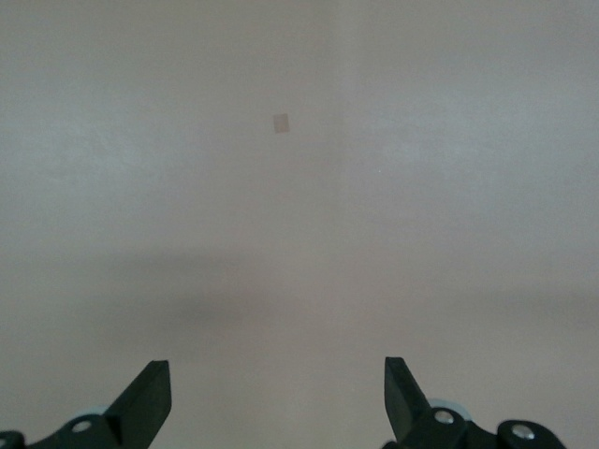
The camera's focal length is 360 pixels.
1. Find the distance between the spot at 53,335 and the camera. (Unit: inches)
Approximately 24.9 inches.
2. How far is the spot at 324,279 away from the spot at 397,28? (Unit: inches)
Approximately 16.3 inches.
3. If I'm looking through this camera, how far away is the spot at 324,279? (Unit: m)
Approximately 0.611 meters.
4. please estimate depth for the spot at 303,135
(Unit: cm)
Approximately 58.2 centimeters.
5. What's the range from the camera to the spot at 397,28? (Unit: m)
Approximately 0.558 meters.
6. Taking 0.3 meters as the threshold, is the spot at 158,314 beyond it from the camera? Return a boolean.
True
